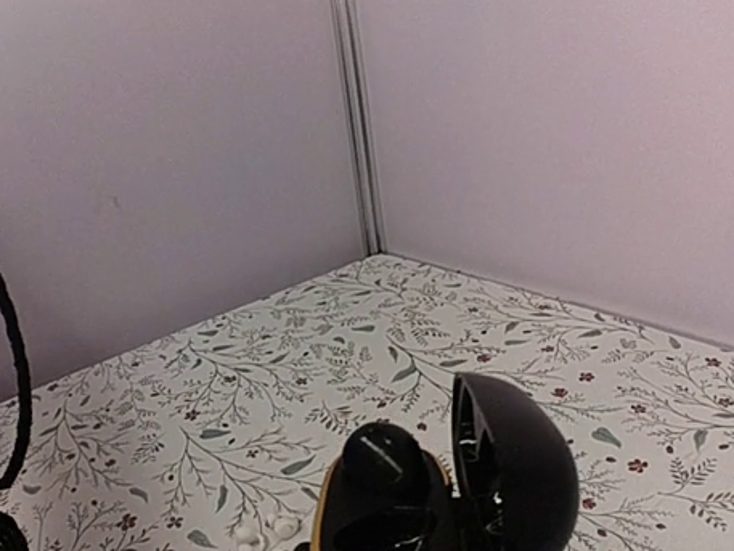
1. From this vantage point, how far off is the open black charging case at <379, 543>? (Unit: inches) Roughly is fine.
I'd say 3 in.
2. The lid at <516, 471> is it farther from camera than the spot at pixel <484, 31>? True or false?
false
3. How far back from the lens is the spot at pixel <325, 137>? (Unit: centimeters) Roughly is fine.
It's roughly 93 cm from the lens.
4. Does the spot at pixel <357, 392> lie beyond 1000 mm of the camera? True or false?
false
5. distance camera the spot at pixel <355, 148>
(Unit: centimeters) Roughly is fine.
Estimated at 97 cm.
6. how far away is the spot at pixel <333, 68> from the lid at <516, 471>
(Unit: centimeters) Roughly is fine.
Close to 92 cm.
